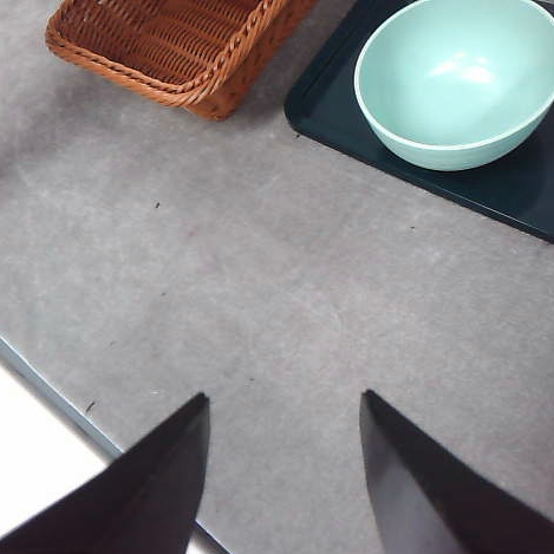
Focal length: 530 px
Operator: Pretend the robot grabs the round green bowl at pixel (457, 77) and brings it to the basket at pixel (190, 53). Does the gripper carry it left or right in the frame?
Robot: left
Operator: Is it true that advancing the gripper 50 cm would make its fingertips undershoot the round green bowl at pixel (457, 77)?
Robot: no
